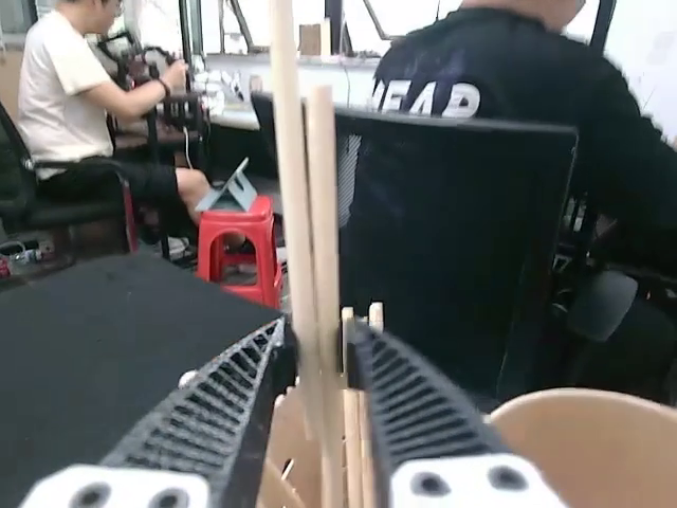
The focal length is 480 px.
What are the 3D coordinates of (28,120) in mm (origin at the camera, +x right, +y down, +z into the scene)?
(-1041, -435, 1546)

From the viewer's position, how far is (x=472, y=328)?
1.886 feet

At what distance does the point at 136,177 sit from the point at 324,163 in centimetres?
173.2

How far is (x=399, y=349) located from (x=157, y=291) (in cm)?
50.1

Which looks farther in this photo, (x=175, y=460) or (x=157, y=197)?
(x=157, y=197)

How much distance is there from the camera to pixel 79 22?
158.4 centimetres

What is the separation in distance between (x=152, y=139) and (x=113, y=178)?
0.30 m

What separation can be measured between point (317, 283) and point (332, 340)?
1.8 cm

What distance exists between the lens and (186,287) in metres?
0.57

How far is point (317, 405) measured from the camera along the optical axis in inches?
5.50

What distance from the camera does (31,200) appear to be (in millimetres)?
1549

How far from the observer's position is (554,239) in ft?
1.62

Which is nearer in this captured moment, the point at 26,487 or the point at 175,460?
the point at 175,460

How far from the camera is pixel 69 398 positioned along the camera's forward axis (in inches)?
15.73

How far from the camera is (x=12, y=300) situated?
0.52m

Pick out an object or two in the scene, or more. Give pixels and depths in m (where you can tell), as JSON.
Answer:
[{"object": "black office chair", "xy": [454, 243]}, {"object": "cluttered desk", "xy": [229, 104]}, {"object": "red plastic stool", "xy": [237, 248], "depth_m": 1.788}]

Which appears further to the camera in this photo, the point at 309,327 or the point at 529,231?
the point at 529,231

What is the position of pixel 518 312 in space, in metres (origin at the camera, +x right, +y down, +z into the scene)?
(0.192, 0.066, 0.542)
